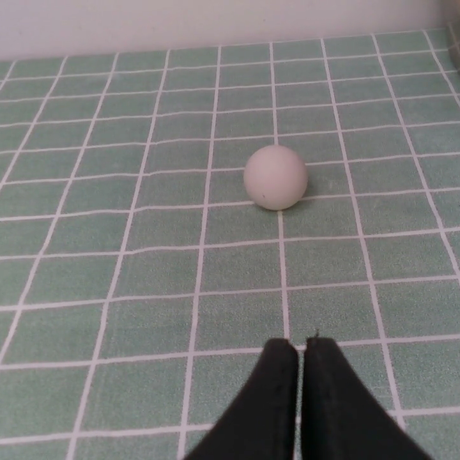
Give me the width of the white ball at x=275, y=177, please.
Approx. 3.9 centimeters
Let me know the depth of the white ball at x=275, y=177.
Approx. 34.8 centimeters
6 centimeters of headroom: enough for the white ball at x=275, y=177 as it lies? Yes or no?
Yes
